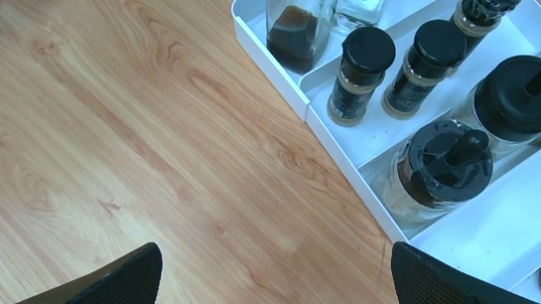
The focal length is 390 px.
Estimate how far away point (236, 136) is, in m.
0.394
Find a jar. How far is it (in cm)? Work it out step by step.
Position in the image: (441, 167)
Opposite edges: (411, 137), (459, 203)
Apparent span = √((459 − 411)² + (203 − 137)²) = 82 px
Actual span ≈ 5.7 cm
Distance from the camera = focal length × actual span ÷ apparent span = 390 × 5.7 ÷ 82 = 27.1 cm
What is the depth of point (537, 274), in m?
0.361
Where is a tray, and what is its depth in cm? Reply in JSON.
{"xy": [540, 204], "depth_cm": 37.8}
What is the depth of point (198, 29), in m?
0.421
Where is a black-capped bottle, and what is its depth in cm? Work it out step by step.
Position in the image: (368, 56)
Opposite edges: (340, 66), (376, 86)
Apparent span = √((376 − 340)² + (86 − 66)²) = 41 px
Actual span ≈ 3.4 cm
Distance from the camera = focal length × actual span ÷ apparent span = 390 × 3.4 ÷ 41 = 32.3 cm
